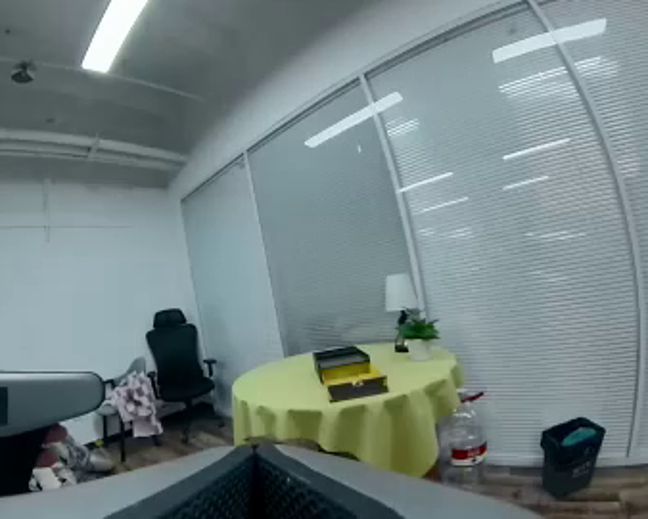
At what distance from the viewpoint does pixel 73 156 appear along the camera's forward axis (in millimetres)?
1914

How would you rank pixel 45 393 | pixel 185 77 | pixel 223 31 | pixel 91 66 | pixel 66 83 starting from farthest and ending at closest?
pixel 185 77 → pixel 223 31 → pixel 66 83 → pixel 91 66 → pixel 45 393

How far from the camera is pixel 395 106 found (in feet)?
5.58

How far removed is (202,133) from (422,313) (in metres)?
2.56

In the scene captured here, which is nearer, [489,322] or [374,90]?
[489,322]

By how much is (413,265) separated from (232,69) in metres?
2.35

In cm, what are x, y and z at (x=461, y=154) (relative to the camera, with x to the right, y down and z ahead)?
(73.9, -56.4, 152.4)

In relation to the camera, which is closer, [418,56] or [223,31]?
[418,56]

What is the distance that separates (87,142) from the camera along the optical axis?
74.02 inches

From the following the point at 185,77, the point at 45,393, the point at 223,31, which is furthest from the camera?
the point at 185,77

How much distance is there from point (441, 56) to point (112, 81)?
276.6cm

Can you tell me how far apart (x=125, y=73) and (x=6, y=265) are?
7.030 feet

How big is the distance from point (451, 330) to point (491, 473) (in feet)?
2.67

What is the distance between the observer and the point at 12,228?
1.64m

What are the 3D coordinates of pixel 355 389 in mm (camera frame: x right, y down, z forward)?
(109, 400, 859)

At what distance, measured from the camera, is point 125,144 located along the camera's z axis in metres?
2.17

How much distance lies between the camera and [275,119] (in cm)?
217.8

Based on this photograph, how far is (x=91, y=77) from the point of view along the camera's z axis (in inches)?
75.76

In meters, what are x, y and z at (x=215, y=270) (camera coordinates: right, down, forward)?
(-1.001, 0.096, 2.572)

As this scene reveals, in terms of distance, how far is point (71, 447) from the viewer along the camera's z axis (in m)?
1.06

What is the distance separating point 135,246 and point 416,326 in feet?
8.71

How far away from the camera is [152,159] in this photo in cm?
255.2

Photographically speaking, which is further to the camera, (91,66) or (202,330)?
(202,330)
